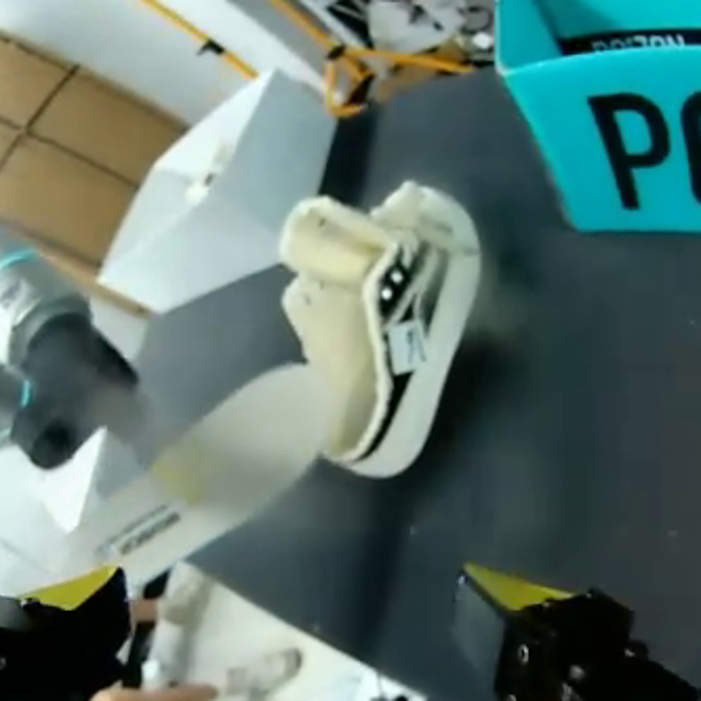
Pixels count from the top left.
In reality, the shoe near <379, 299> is thirteen centimetres wide.
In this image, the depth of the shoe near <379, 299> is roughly twenty-eight centimetres.
